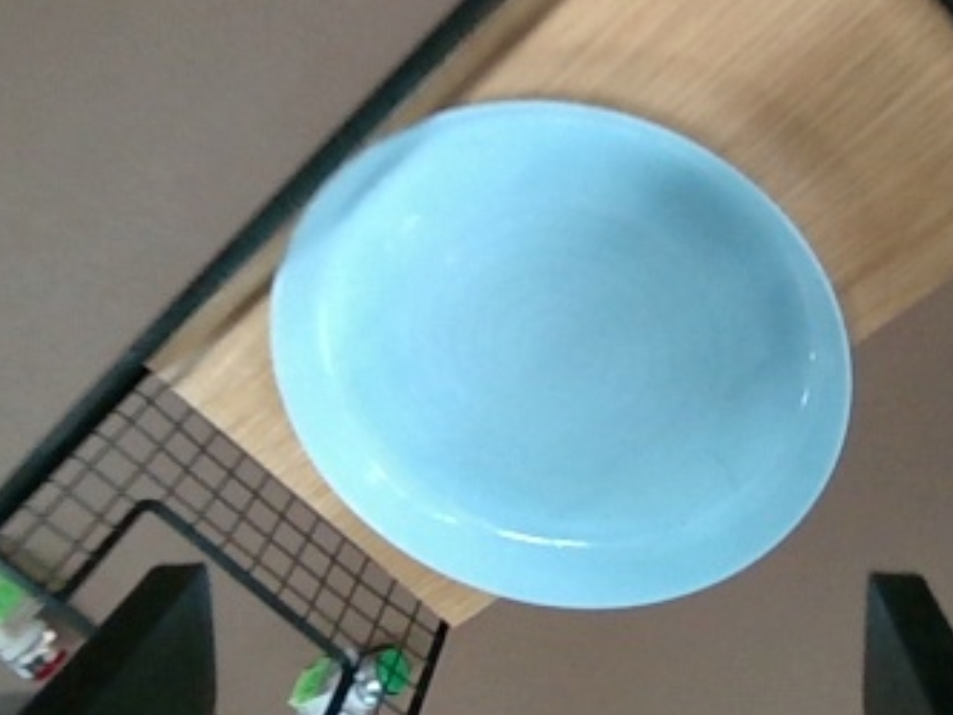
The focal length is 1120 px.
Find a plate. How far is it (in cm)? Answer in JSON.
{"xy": [564, 363], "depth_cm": 37.1}
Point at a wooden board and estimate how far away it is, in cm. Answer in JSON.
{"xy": [727, 4], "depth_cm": 31.2}
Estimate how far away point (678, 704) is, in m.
0.632
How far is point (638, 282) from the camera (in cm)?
35.5
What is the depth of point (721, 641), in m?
0.609
